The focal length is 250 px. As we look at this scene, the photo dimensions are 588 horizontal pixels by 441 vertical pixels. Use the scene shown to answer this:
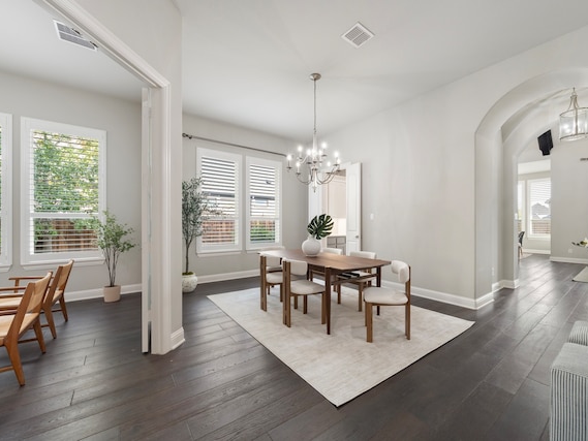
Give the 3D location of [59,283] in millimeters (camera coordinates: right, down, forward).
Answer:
(-2498, 672, 2657)

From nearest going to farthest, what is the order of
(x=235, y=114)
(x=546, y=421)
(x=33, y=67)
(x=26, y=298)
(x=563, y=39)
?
(x=546, y=421) → (x=26, y=298) → (x=563, y=39) → (x=33, y=67) → (x=235, y=114)

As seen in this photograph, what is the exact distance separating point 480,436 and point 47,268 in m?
5.08

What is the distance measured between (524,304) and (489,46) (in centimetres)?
338

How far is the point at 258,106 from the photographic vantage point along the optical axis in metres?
4.36

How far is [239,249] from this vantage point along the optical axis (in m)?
5.29

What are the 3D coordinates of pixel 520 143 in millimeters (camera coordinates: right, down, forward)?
(3961, -1355, 4283)

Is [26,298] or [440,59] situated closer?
[26,298]

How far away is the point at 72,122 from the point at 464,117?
224 inches

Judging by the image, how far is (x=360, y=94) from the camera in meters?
3.88

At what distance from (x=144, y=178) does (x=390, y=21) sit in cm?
278

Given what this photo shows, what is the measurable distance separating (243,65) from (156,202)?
7.04 ft

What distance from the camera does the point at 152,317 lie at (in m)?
2.23

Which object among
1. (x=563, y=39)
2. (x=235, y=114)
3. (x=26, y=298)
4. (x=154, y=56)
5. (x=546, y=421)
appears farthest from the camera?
(x=235, y=114)

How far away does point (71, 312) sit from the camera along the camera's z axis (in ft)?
10.6

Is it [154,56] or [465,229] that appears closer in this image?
[154,56]

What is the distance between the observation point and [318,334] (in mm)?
2585

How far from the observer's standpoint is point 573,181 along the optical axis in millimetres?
6655

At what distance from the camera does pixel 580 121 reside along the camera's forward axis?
3445 mm

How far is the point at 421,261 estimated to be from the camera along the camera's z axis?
12.8 ft

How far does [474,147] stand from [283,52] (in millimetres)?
2753

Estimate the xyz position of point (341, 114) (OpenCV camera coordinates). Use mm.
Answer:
(891, -1995, 4624)

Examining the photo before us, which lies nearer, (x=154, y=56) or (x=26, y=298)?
(x=26, y=298)
